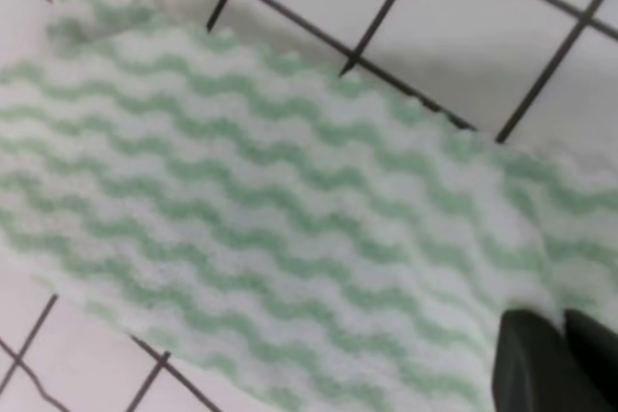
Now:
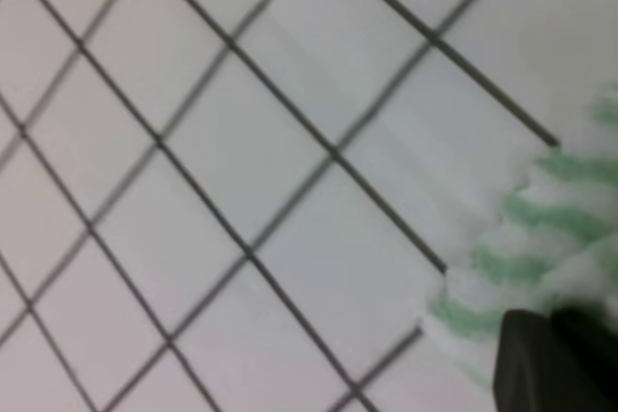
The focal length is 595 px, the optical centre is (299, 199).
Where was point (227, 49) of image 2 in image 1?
out of view
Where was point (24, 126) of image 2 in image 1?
out of view
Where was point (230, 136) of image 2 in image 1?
out of view
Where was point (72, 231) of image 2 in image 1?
out of view
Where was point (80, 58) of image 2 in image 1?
out of view
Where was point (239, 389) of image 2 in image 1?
out of view
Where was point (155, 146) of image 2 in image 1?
out of view
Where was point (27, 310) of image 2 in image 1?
out of view
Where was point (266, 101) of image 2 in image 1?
out of view
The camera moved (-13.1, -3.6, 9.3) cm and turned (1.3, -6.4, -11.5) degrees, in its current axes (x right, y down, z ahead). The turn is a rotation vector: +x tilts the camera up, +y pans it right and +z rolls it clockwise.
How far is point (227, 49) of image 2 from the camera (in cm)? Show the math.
In image 1: out of view, so can't triangulate
Depth ≈ 18.1 cm
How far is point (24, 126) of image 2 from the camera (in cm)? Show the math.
In image 1: out of view, so can't triangulate
Depth ≈ 21.6 cm
